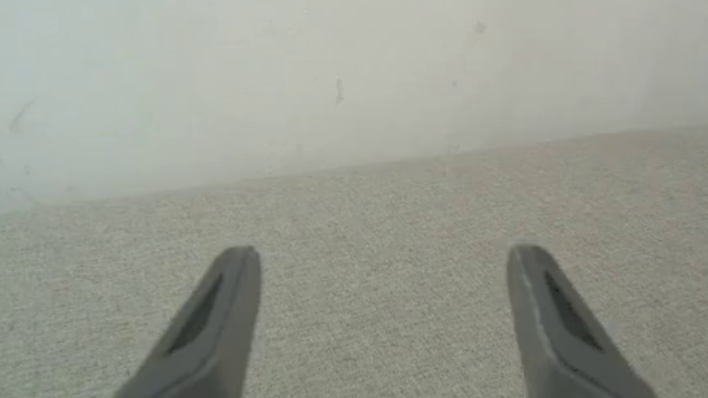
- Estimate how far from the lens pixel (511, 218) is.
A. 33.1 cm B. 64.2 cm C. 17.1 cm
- A.
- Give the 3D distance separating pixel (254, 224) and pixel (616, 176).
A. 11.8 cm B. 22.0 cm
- B.
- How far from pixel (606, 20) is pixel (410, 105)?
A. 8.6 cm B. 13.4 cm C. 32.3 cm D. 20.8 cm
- D.
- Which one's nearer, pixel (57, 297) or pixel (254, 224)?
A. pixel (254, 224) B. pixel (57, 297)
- B.
